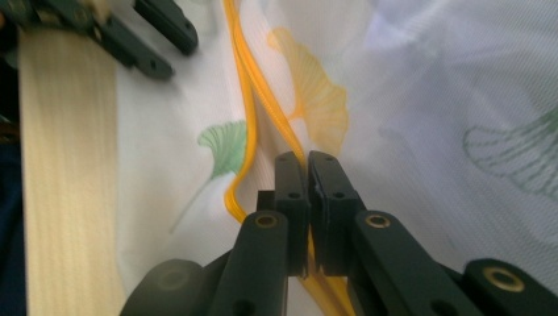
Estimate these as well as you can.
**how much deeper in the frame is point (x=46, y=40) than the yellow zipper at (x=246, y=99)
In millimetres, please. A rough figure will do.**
74

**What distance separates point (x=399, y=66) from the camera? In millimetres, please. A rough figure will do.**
134

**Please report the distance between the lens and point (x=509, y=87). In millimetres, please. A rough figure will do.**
111

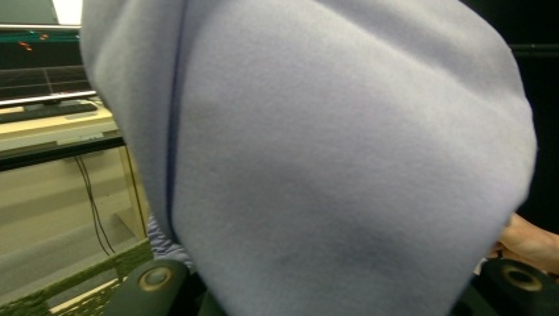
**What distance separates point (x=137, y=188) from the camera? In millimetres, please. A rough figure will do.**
1447

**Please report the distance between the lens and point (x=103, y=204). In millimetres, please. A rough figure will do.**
1342

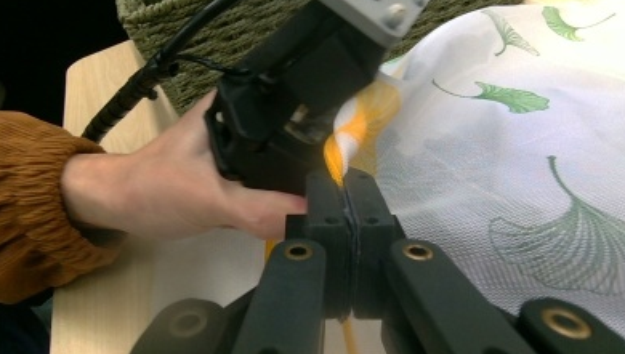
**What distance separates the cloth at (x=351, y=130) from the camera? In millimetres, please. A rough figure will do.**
132

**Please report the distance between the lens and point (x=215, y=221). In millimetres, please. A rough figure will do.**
148

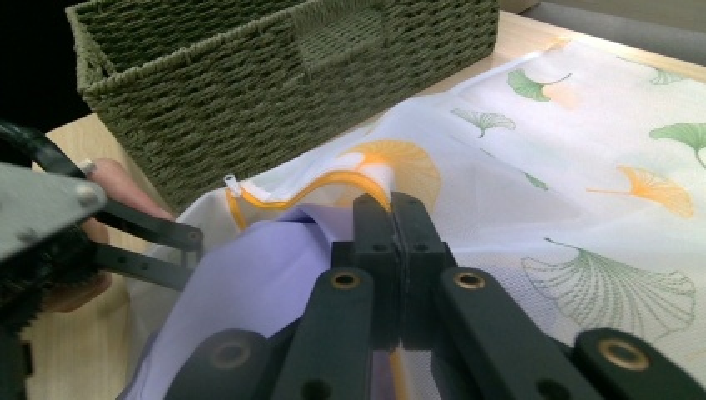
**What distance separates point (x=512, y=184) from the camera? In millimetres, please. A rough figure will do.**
256

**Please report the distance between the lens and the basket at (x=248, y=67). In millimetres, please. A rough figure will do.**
271

